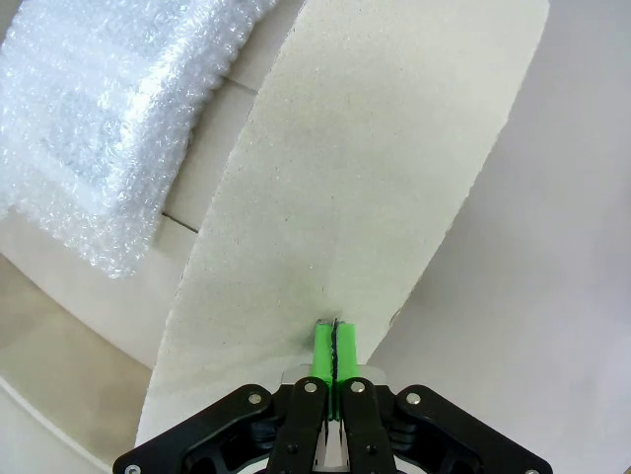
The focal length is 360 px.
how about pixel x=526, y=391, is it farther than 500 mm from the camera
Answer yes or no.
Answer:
no
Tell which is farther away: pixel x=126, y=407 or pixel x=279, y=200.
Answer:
pixel x=126, y=407
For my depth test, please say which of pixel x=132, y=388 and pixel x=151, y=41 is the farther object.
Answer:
pixel x=132, y=388
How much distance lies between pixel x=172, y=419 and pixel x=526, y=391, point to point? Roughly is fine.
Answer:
240 mm
